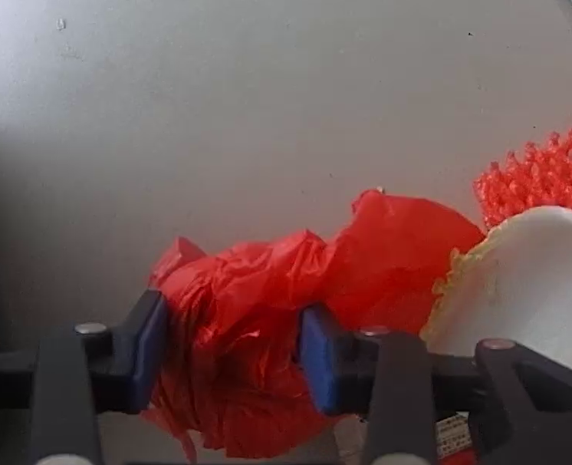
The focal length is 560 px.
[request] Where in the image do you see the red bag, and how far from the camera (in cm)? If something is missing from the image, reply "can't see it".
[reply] x=286, y=302, 13.6 cm
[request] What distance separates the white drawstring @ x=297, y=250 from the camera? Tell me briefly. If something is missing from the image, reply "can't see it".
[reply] can't see it
